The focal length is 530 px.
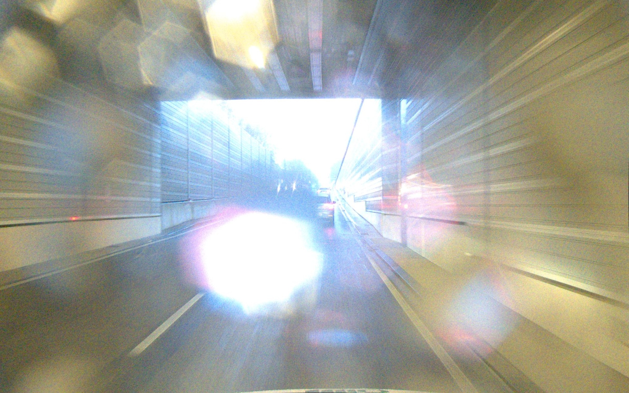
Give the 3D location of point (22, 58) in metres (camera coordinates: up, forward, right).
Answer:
(2.54, 10.47, -5.88)

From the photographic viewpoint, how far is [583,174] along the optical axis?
5.24m

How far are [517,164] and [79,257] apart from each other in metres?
9.78

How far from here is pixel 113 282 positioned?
8939 millimetres

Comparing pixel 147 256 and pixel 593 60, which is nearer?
pixel 593 60

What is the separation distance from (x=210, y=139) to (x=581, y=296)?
994 inches

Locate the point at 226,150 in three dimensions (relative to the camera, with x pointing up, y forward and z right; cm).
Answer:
(257, 3331, -587)

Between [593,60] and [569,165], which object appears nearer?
[593,60]

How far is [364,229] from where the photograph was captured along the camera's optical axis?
22.0 meters

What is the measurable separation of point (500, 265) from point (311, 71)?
938 cm

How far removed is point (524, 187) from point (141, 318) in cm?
501

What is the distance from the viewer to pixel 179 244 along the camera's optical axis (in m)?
15.9

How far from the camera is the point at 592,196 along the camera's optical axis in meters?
5.04

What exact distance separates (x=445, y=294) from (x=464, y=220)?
72.7 inches

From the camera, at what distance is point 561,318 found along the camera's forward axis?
225 inches

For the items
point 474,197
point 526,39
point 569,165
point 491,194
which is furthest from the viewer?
point 474,197

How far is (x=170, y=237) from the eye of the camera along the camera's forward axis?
17911mm

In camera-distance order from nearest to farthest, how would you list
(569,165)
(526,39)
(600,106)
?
(600,106), (569,165), (526,39)

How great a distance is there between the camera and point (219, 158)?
31020 mm

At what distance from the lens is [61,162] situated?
39.5ft

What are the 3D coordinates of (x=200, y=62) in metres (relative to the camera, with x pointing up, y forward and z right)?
(3.46, 14.62, -3.29)

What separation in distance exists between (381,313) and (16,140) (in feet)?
25.7

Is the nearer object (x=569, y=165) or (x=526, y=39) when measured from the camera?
(x=569, y=165)
